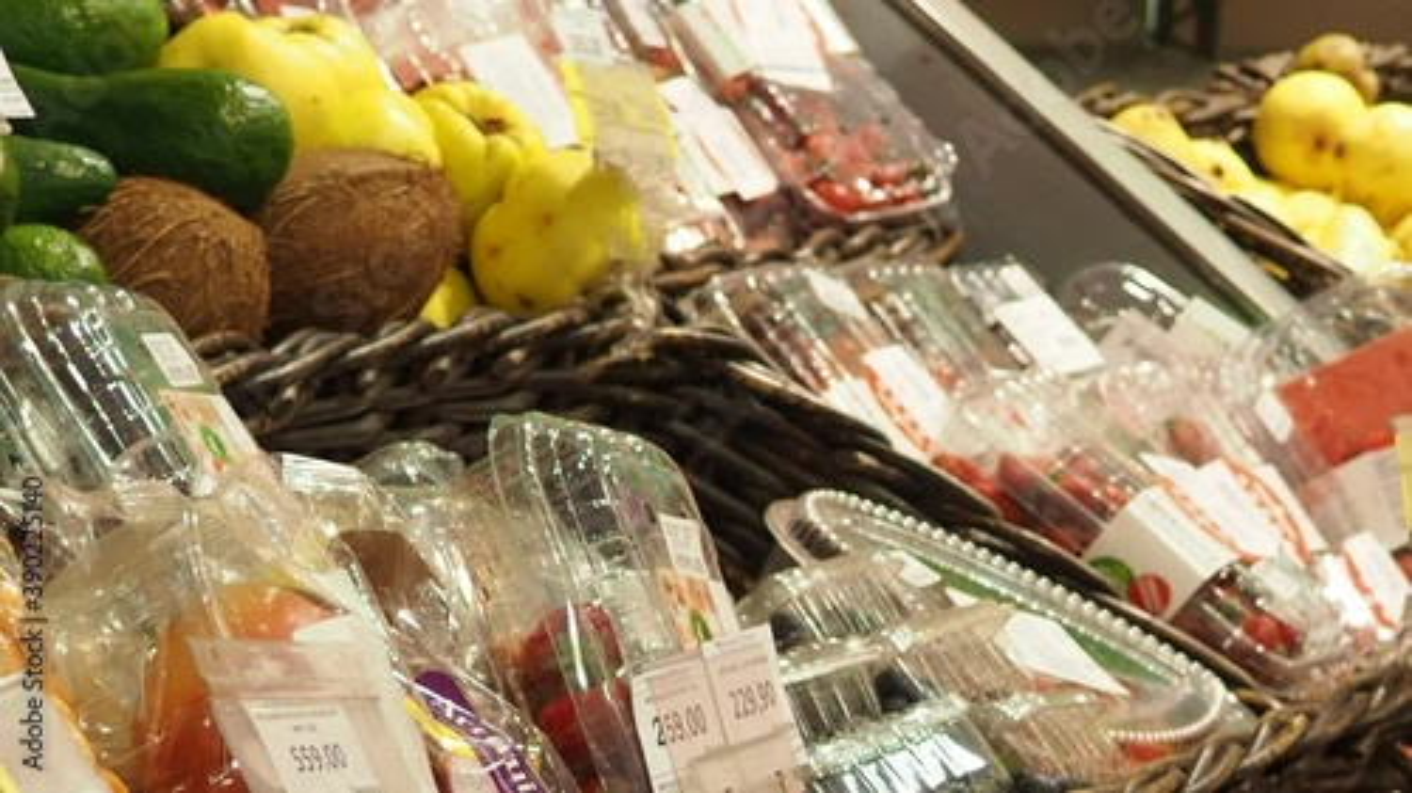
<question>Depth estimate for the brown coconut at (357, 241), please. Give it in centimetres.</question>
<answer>~180 centimeters</answer>
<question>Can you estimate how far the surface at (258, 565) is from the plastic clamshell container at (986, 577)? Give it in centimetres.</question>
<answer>~57 centimeters</answer>
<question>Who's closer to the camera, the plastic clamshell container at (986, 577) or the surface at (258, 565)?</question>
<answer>the surface at (258, 565)</answer>
